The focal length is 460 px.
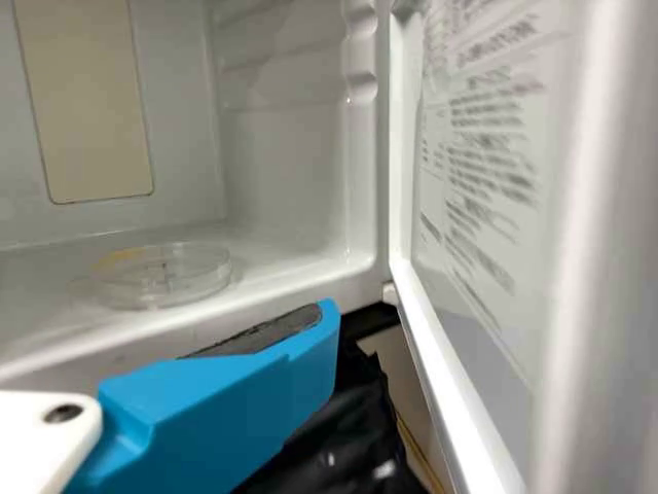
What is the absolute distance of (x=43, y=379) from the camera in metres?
0.246

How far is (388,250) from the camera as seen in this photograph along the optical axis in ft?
1.133

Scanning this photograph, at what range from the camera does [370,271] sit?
0.344m

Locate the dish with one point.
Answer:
[166, 279]

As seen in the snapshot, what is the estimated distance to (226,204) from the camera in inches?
20.26
